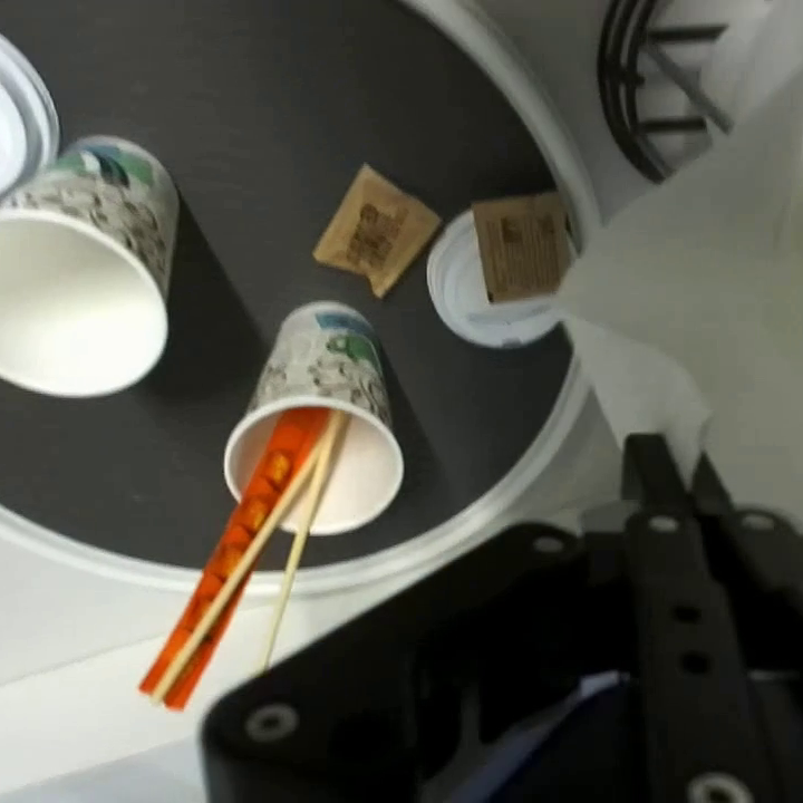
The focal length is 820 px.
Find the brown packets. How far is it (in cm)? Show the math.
Pixel: (377, 231)
Endpoints: (353, 273), (403, 191)
Apparent size = √((403 − 353)² + (273 − 191)²) = 96 px
Real size ≈ 5.6 cm
Depth = focal length × real size / apparent size = 820 × 5.6 / 96 = 47.8 cm
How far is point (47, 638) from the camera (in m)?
0.65
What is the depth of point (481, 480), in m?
0.59
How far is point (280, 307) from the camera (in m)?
0.48
